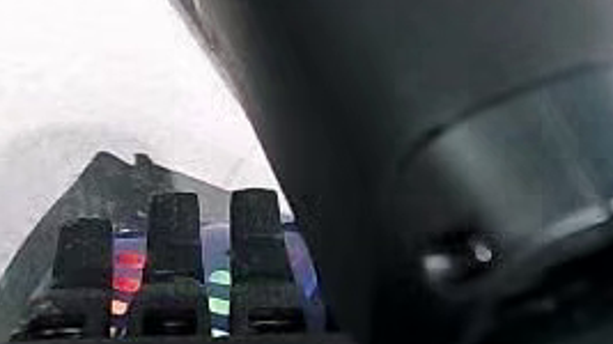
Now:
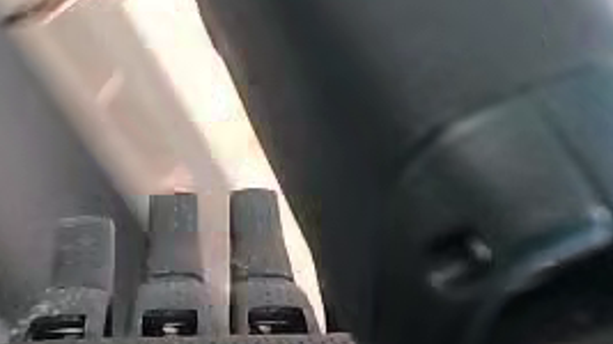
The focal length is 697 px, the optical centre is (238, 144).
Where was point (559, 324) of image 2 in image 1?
on the gripper
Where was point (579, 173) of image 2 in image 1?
on the gripper
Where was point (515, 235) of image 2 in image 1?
on the gripper
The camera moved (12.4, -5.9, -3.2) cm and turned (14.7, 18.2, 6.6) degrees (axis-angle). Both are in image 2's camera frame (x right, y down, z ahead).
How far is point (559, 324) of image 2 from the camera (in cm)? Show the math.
Match in image 1: it moves with the camera, so can't triangulate
Depth by eye ~ 6.0 cm
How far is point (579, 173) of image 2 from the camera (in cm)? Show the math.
Match in image 1: it moves with the camera, so can't triangulate
Depth by eye ~ 5.1 cm
